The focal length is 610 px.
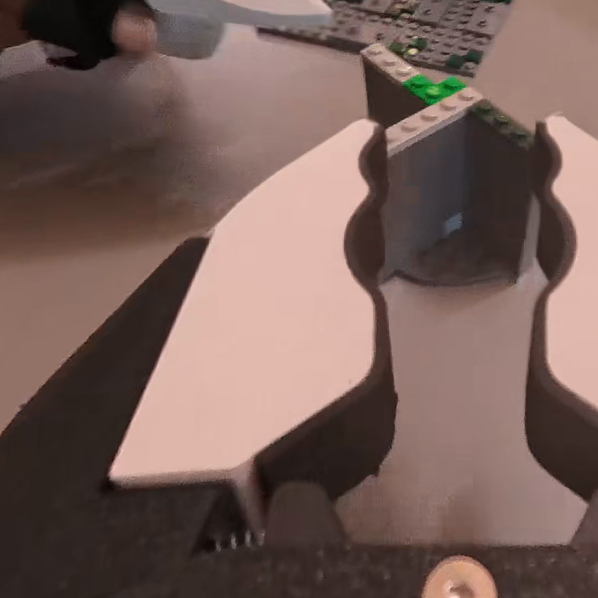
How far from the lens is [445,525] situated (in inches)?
7.23

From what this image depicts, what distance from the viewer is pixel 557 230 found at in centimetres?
9.0

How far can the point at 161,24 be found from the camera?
218 mm

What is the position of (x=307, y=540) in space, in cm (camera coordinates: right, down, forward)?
(0.2, 2.1, 6.4)

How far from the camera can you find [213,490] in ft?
0.233

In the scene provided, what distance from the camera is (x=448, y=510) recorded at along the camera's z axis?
0.607ft

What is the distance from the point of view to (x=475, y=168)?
0.201 m

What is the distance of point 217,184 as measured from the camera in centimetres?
27.3

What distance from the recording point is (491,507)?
0.599 ft

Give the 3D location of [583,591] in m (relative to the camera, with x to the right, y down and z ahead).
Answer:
(0.024, 0.023, 0.052)

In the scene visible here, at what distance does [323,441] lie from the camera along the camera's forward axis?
7.3 centimetres
